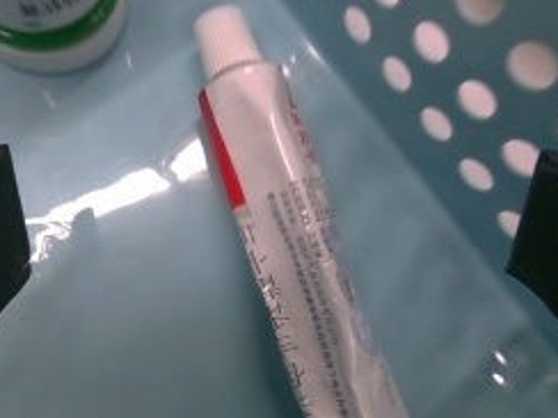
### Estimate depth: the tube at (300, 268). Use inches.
I'd say 4.3 inches.

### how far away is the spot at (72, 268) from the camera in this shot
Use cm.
12.0 centimetres, roughly.

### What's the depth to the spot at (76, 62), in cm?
12.1 centimetres, roughly.

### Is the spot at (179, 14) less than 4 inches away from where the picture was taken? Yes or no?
no

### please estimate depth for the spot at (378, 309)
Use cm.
The spot at (378, 309) sits about 13.2 centimetres away.

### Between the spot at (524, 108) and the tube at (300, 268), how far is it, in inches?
~2.1 inches

